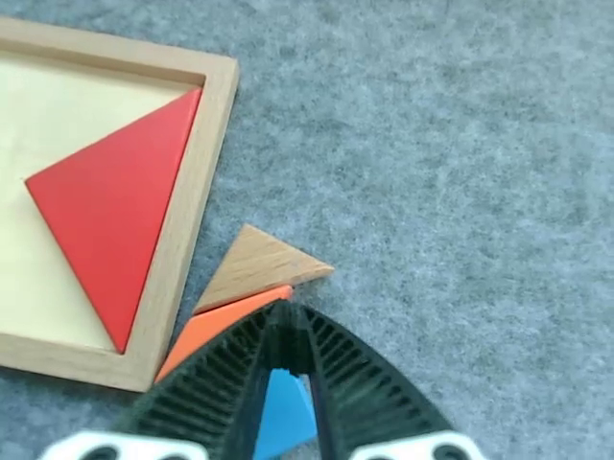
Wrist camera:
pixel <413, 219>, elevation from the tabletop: 0.0 cm
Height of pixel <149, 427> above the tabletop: 6.2 cm
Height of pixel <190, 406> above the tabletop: 5.8 cm
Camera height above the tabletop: 15.0 cm
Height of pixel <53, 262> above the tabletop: 0.0 cm
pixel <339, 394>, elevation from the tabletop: 5.6 cm
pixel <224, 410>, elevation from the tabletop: 5.8 cm
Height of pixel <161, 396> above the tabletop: 5.6 cm
